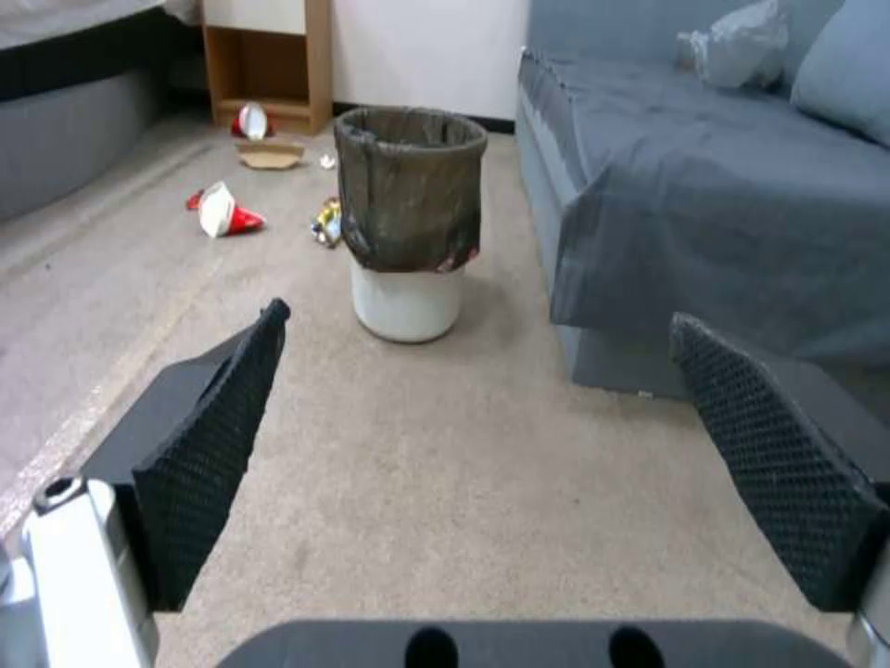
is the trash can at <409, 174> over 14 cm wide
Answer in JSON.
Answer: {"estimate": true}
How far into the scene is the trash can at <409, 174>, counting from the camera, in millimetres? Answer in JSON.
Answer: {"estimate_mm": 666}
